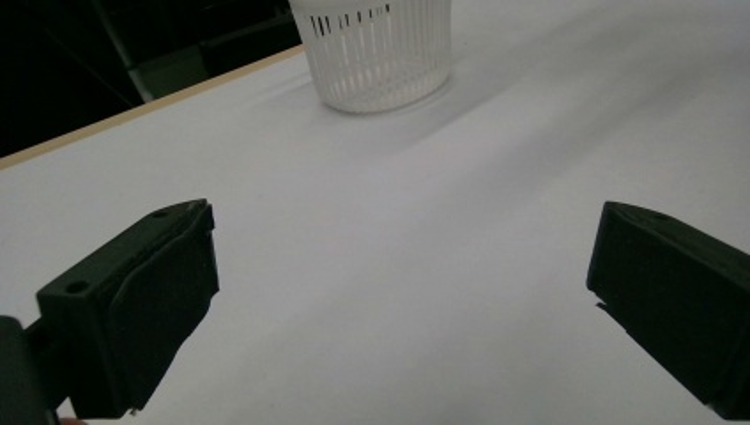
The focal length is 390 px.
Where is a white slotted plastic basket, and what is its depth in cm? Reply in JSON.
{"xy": [375, 54], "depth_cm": 29.0}
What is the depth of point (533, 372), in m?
0.146
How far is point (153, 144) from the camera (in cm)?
33.8
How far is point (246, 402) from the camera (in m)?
0.151
